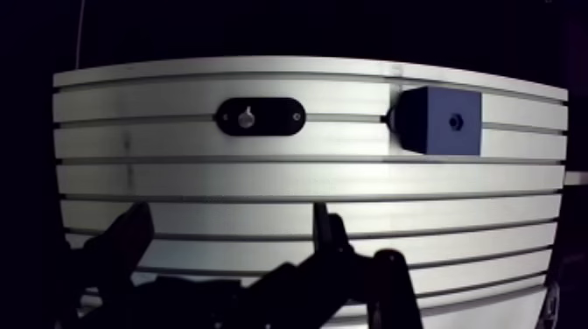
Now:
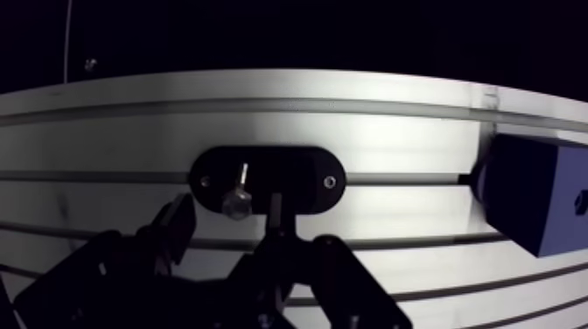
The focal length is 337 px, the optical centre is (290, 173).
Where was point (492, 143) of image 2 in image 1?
[400, 97]
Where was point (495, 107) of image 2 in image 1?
[400, 75]
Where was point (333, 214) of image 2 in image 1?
[300, 139]
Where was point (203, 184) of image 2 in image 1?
[224, 118]
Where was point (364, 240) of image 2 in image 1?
[321, 157]
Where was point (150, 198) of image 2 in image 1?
[190, 130]
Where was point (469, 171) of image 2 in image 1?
[385, 114]
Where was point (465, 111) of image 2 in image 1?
[380, 78]
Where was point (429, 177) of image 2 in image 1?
[359, 118]
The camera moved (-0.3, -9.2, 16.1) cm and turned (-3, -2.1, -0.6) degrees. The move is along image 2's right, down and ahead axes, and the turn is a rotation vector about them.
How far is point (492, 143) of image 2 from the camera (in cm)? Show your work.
Same point in image 1: (400, 97)
Lens distortion: too large to triangulate
Depth by eye: about 22.6 cm
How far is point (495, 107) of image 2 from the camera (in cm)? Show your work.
Same point in image 1: (400, 75)
Lens distortion: too large to triangulate
Depth by eye: about 21.9 cm
